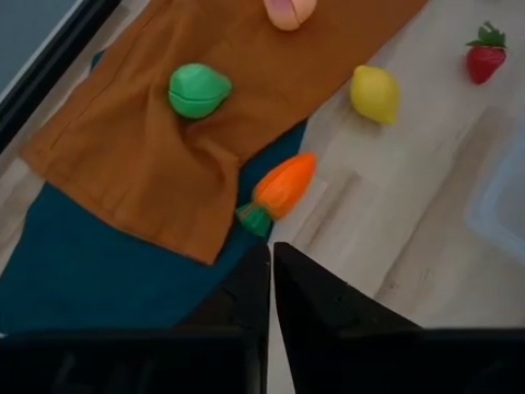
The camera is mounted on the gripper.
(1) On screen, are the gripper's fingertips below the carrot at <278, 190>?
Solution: Yes.
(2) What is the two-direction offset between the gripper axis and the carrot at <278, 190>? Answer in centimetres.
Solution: It's 2.3 cm right and 4.4 cm down in the gripper's frame.
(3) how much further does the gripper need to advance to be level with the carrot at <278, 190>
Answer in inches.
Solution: Something like 7.9 in.
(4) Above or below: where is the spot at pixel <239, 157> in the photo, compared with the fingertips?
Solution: In the photo, the spot at pixel <239, 157> is above the fingertips.
